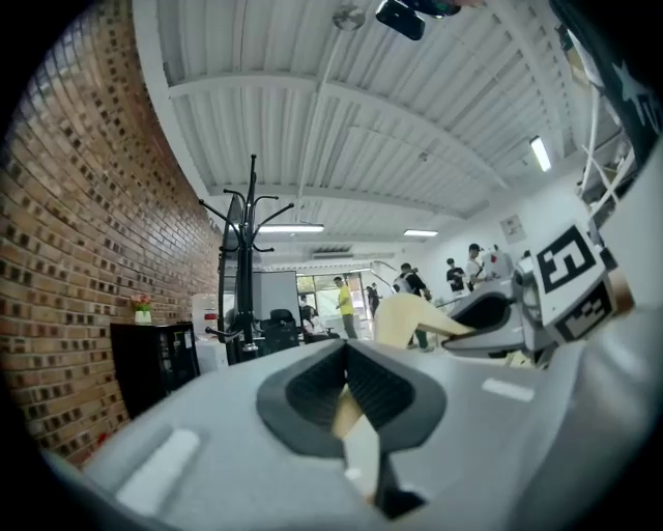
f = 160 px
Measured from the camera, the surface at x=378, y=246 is 4.39 m away.
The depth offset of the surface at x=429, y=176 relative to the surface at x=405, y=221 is -1.39 m.
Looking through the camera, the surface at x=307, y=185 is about 2.04 m away.
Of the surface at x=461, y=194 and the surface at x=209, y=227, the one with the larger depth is the surface at x=461, y=194.
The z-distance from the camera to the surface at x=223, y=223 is 2.05 m.
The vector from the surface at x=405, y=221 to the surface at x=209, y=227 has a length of 3.76 m.
